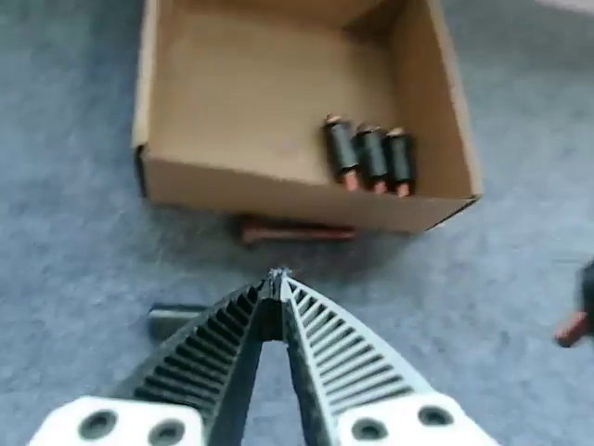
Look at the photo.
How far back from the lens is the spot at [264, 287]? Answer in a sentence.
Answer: I'd say 4.8 inches.
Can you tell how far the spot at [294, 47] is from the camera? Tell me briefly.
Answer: Roughly 12.3 inches from the viewpoint.
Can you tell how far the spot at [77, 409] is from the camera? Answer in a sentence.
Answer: I'd say 2.9 inches.
